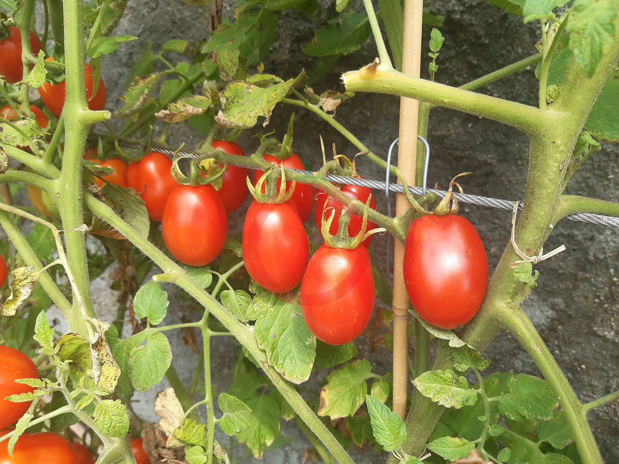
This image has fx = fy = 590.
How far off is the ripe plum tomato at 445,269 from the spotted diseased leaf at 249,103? 0.152 m
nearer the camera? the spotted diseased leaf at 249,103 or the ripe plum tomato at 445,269 the ripe plum tomato
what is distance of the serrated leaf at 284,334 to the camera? 0.360 m
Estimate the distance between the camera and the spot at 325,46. 0.428 m
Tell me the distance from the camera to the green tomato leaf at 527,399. 0.320 m
